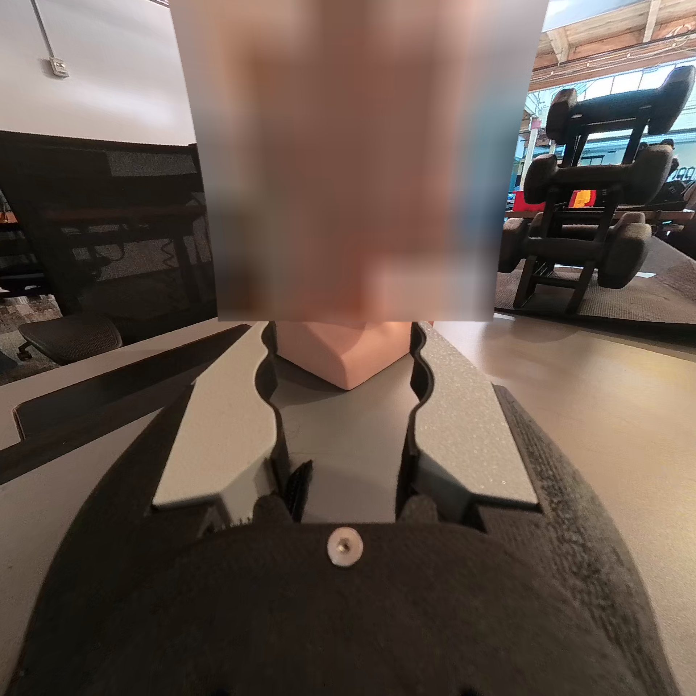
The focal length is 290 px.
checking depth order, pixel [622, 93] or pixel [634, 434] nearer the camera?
pixel [634, 434]
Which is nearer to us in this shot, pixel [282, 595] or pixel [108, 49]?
pixel [282, 595]
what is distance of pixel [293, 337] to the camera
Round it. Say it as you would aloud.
thirty centimetres
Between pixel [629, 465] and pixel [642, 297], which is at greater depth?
pixel [642, 297]
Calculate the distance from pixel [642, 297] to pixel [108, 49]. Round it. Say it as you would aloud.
five hundred seven centimetres
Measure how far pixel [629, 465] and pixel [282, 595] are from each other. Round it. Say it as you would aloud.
twenty-six centimetres
